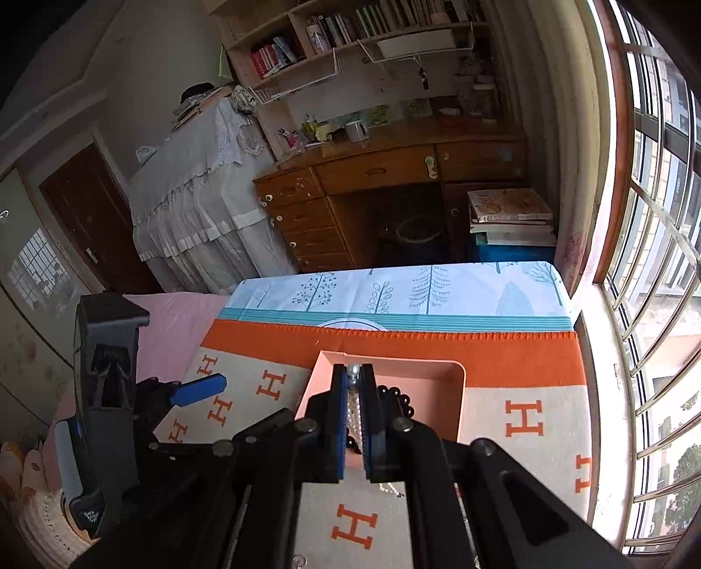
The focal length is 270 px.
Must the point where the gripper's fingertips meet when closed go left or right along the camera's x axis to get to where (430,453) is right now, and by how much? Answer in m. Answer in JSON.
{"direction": "right", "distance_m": 0.021}

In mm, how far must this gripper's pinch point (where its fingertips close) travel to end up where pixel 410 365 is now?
177

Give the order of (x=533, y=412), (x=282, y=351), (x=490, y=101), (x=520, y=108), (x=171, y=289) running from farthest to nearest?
(x=171, y=289), (x=490, y=101), (x=520, y=108), (x=282, y=351), (x=533, y=412)

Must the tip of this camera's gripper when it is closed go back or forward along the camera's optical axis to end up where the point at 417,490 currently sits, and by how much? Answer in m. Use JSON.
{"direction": "back", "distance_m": 0.078}

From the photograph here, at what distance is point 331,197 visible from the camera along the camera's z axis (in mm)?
1116

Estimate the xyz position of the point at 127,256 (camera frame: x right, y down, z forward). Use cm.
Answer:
(-264.4, -53.5, 230.4)

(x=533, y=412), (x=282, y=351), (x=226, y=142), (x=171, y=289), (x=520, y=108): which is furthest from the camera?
(x=171, y=289)

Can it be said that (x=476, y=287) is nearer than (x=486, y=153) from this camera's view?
Yes

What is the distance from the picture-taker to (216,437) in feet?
1.11

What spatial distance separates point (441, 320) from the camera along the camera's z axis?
1.188 ft

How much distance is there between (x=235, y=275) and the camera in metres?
1.56

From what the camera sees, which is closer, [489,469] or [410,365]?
[489,469]

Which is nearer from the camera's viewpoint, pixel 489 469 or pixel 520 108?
pixel 489 469

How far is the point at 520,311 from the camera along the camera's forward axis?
32.3 cm

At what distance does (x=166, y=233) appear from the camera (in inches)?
57.58

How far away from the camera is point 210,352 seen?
1.565 feet

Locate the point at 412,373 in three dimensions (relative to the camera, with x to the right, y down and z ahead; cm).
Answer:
(7.2, 8.5, 30.4)

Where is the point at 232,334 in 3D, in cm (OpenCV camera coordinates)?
(-23.5, 6.5, 48.9)

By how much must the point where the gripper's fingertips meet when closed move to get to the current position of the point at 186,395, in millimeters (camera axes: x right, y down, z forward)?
(-138, 42, 53)

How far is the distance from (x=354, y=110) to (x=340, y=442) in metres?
1.56

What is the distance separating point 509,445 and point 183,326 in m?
0.97

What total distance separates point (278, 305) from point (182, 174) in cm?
135.7

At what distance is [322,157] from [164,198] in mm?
1181

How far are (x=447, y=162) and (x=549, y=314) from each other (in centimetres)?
73.6

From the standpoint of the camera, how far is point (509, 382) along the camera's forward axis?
0.27m

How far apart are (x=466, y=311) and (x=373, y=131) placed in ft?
3.69

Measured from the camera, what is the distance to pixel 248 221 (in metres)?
1.26
